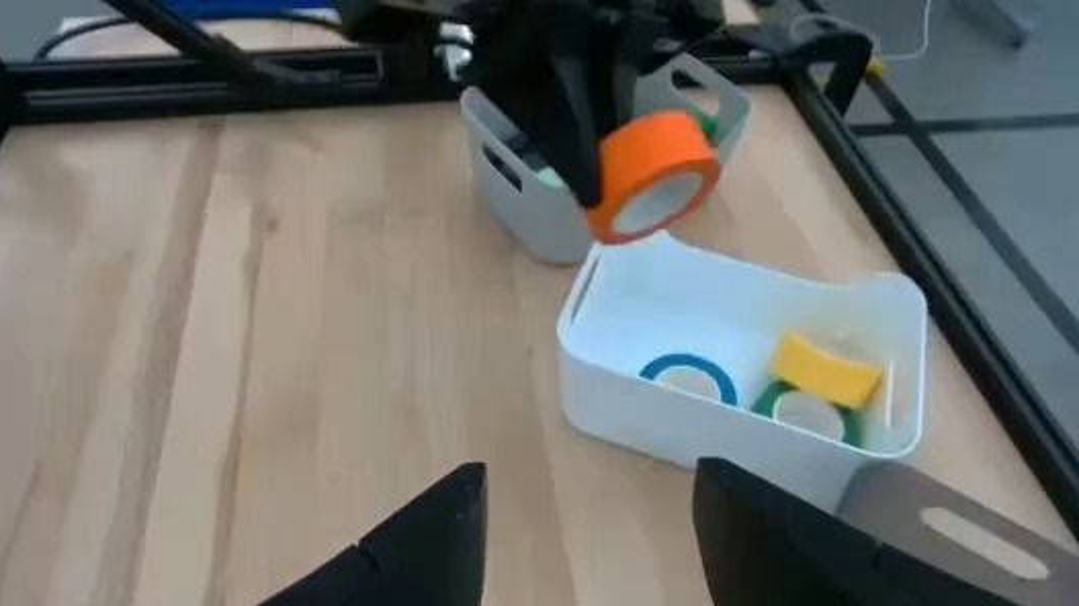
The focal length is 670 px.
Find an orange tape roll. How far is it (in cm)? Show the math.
Position in the image: (656, 154)
Edge pixels: (602, 196), (706, 144)
Span in pixels = √((706 − 602)² + (196 − 144)²) = 116 px
Physical span ≈ 4.7 cm
Depth = focal length × physical span ÷ span in pixels = 670 × 4.7 ÷ 116 = 27.1 cm
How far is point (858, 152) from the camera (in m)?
0.576
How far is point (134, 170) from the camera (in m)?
0.553
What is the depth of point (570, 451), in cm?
41.1
